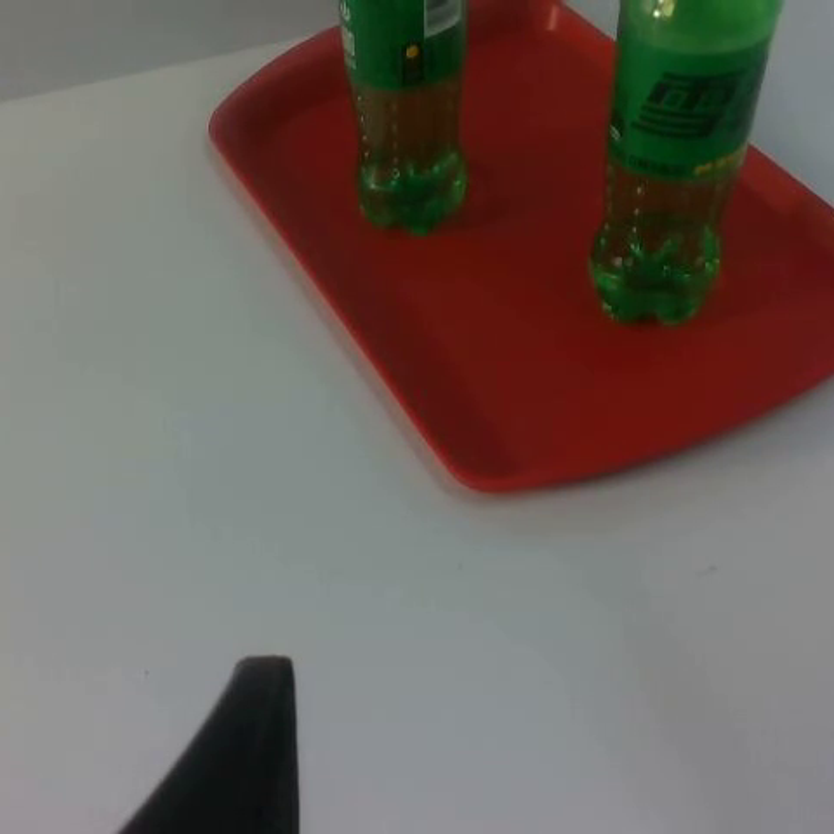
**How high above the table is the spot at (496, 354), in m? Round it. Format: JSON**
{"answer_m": 0.00}

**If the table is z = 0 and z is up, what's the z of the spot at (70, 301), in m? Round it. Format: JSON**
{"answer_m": 0.00}

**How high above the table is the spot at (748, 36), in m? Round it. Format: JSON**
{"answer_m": 0.16}

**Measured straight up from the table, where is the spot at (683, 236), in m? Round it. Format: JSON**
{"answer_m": 0.06}

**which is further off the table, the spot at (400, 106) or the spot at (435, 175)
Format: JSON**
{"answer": "spot at (400, 106)"}

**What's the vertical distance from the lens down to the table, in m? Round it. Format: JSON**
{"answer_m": 0.39}

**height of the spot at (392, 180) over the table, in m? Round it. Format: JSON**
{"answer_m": 0.04}

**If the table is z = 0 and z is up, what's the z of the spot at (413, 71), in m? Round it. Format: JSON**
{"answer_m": 0.11}

